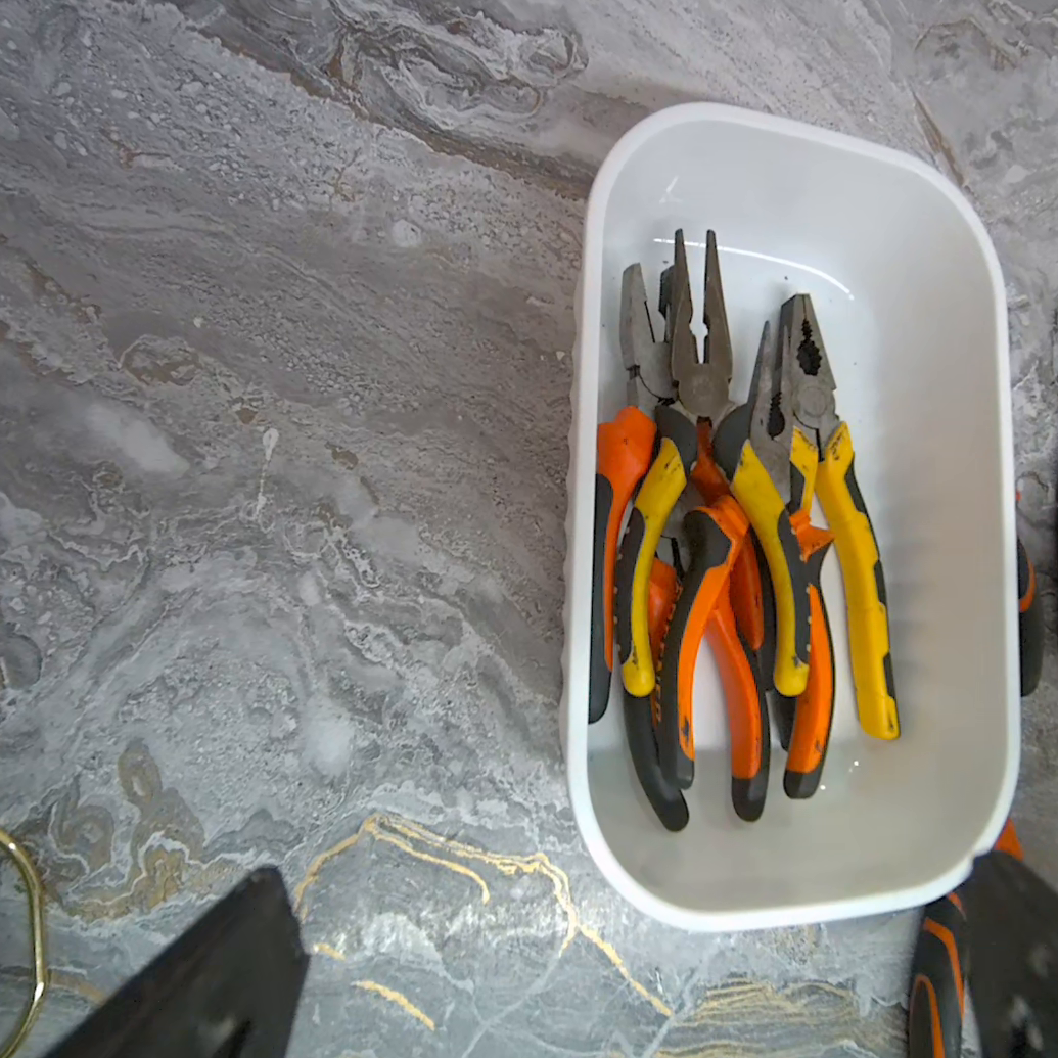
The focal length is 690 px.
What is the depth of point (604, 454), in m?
0.234
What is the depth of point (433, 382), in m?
0.255
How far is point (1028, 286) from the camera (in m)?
0.347
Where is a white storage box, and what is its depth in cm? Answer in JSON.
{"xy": [835, 220], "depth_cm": 27.5}
